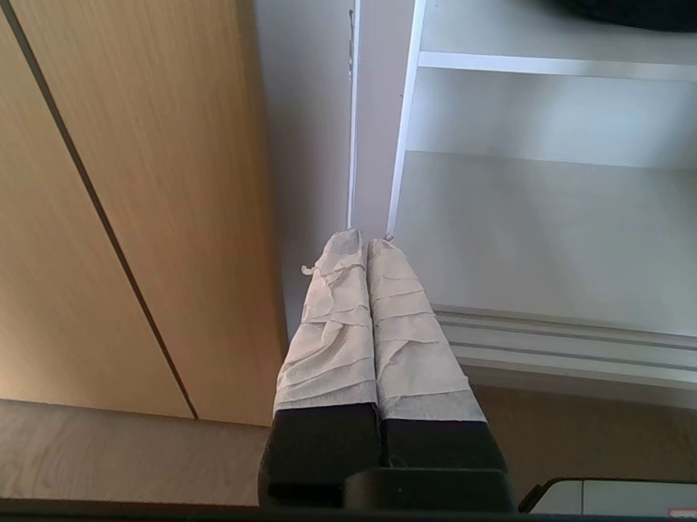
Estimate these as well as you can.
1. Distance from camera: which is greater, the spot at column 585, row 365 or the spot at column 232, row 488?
The spot at column 585, row 365
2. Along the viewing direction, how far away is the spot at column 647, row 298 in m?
About 0.908m
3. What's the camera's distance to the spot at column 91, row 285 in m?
About 0.507m
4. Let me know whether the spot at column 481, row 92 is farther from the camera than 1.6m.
No
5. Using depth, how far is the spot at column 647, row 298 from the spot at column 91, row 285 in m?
About 0.926m
